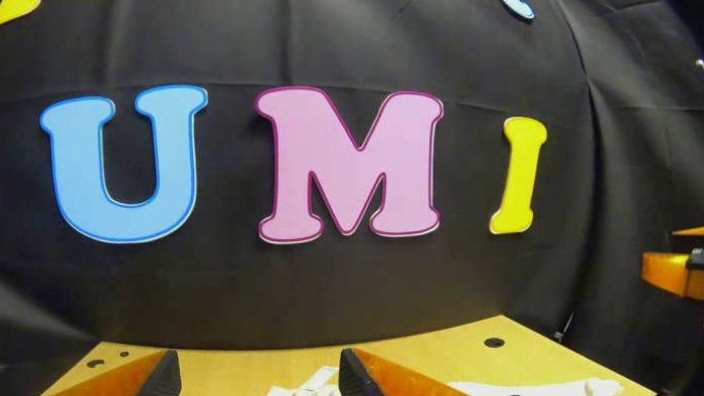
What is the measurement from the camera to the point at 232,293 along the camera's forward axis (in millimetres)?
587

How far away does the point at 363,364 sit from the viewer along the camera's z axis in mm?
128

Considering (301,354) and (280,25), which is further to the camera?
(301,354)

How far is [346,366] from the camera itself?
13.4cm

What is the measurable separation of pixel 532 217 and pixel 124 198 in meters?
0.93

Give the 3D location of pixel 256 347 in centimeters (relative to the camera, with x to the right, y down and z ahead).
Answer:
(-19.8, 39.0, 64.2)

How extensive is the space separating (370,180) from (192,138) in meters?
0.33

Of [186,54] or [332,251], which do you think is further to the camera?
[332,251]

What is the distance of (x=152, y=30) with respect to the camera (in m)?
0.44

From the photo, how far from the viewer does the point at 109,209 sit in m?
0.47

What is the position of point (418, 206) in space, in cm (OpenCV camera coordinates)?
(13.4, 1.8, 63.3)

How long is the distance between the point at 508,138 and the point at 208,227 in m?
0.69

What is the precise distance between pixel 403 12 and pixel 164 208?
2.167ft

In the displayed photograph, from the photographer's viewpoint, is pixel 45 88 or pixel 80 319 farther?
pixel 80 319

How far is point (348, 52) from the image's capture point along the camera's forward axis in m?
0.56

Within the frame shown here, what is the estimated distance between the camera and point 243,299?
597 mm

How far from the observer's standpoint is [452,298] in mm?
727

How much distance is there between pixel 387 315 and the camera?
69.3cm

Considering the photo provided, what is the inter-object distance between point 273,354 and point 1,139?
833 mm

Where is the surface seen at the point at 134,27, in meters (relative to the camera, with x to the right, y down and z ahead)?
(-0.380, -0.387, 0.430)

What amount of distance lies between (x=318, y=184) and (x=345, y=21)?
371 mm
